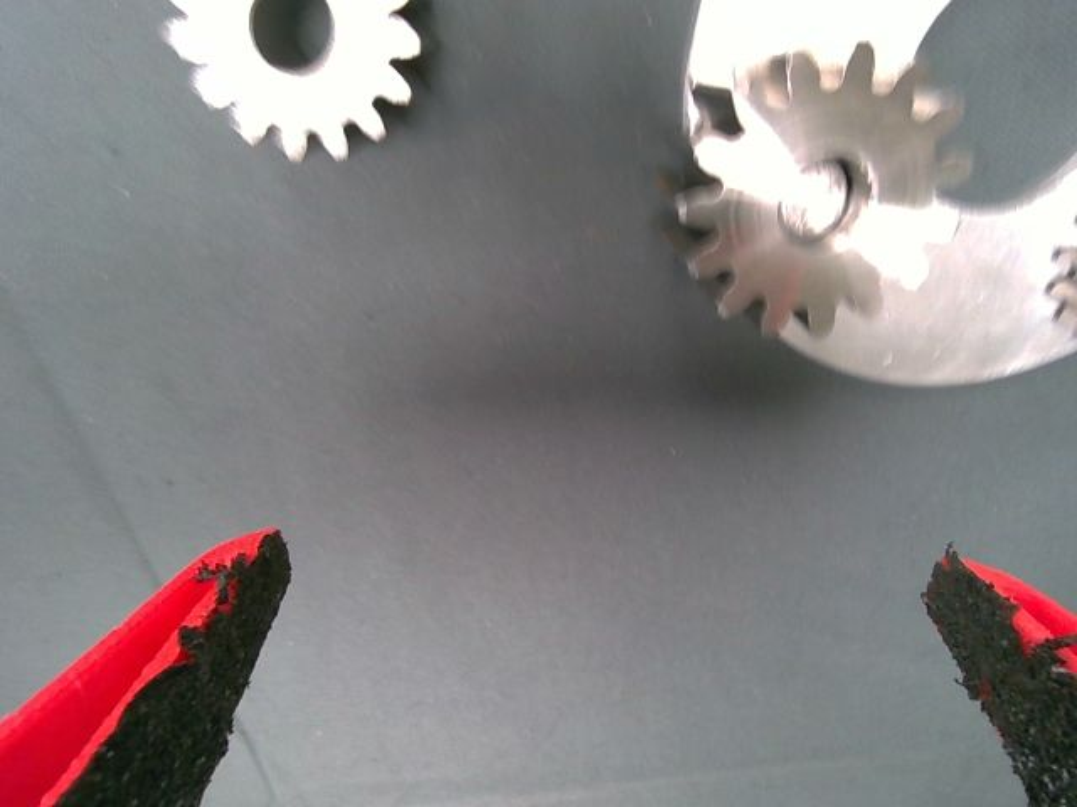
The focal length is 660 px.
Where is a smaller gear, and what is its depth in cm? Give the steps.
Pixel: (323, 96)
Opposite edges: (192, 80), (406, 80)
Size in pixels = 406 - 192 = 214 px
True size: about 3.8 cm
Distance = focal length * true size / size in pixels = 660 * 3.8 / 214 = 11.7 cm
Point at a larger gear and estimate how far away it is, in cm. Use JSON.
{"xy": [828, 163], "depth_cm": 11.3}
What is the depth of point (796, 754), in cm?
26.1
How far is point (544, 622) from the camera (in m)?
0.219
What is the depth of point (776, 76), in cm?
10.9
